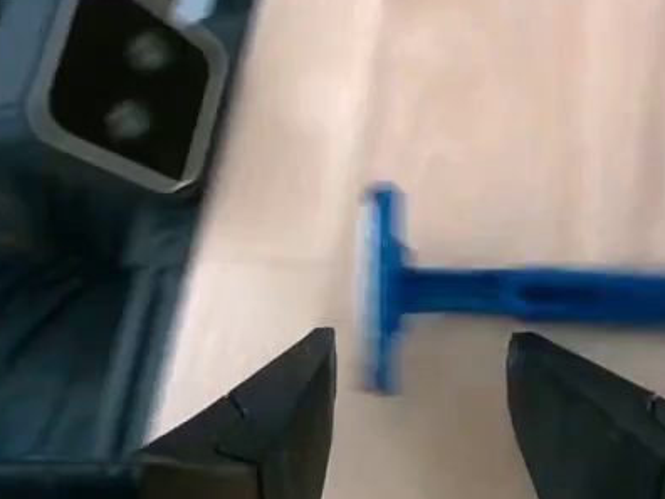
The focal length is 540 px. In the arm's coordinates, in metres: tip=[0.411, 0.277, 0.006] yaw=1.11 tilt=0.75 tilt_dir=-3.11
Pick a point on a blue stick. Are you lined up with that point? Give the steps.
Blue stick: at (529, 294)
Spot straight below the gripper: (428, 350)
Error right in the picture ~ 0.022 m
Error up in the picture ~ 0.010 m
Picture right, in the arm's axes = (cos(yaw), sin(yaw)) = (cos(1.11), sin(1.11)) = (0.445, 0.896)
Picture up, in the arm's axes = (-sin(yaw), cos(yaw)) = (-0.896, 0.445)
Move = error right * picture right + error up * picture up = 0.022 * (0.445, 0.896) + 0.010 * (-0.896, 0.445) = (0.001, 0.024) m
Goal = tip + move = (0.411, 0.277) + (0.001, 0.024) = (0.412, 0.301) m
Distance to move = sqrt(0.001**2 + 0.024**2) = 0.024 m
Lined up (within 0.02 m)? 0.024 >= 0.02, so no
